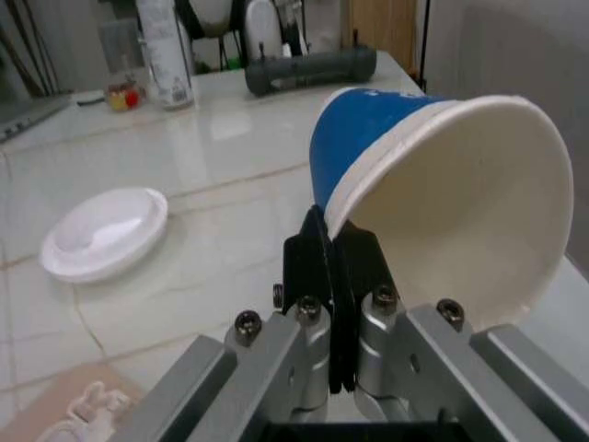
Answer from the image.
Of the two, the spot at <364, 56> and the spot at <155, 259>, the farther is the spot at <364, 56>.
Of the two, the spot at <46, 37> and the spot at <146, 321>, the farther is the spot at <46, 37>.
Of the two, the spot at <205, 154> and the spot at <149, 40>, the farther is the spot at <149, 40>.
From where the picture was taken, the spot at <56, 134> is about 500 mm away.
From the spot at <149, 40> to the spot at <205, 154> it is 217 mm.
